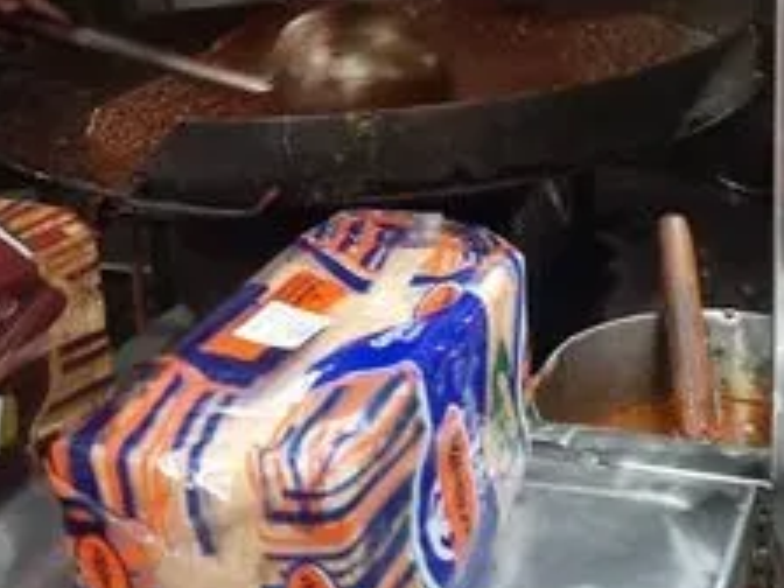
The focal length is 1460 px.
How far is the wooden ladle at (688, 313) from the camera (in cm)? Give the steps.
Opposite edges: (675, 213), (698, 440)
True size ≈ 17.0 cm
Apparent size = √((698 − 675)² + (440 − 213)²) = 228 px
Distance = focal length × true size / apparent size = 1460 × 17.0 / 228 = 108.9 cm
